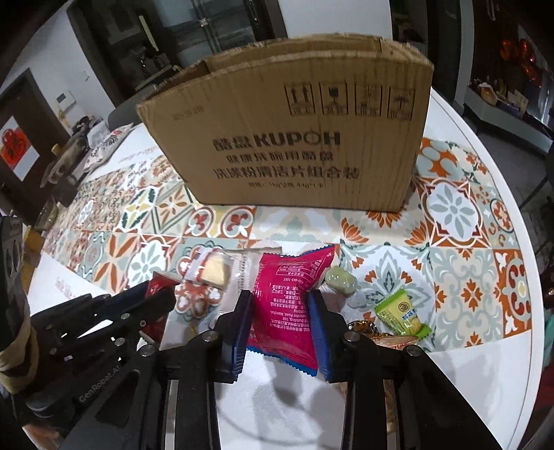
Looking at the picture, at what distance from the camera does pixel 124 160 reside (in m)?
0.45

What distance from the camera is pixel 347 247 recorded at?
0.19 m

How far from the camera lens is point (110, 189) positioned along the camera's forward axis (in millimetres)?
378

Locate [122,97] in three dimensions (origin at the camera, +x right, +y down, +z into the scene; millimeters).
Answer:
(-1390, -1244, 1179)

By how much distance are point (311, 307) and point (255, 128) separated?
0.409ft

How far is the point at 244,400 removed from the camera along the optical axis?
13.8 centimetres

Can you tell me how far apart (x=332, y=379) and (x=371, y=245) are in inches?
5.65

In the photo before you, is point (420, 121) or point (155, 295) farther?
point (155, 295)

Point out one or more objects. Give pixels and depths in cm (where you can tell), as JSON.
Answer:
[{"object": "cardboard box", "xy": [294, 145], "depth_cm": 14.8}, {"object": "green-and-yellow packet", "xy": [403, 313], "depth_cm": 13.8}, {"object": "clear-wrapped pale yellow cake", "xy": [214, 268]}, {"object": "table", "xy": [485, 363]}, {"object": "bright pink packet", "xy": [286, 304], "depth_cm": 11.0}, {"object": "pale green sweet", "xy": [341, 280], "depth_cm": 15.6}]

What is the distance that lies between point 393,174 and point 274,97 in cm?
10.6

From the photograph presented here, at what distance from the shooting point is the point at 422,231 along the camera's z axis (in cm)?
17.7

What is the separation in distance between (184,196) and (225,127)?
166 mm

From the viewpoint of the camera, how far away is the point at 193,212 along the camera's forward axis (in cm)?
25.6

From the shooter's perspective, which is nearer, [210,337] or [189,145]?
[210,337]

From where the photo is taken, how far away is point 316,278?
4.66 inches

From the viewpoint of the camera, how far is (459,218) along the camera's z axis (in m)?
0.17

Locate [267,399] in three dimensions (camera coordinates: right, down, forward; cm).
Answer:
(-1.1, 12.9, 13.6)

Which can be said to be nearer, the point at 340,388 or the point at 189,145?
the point at 340,388
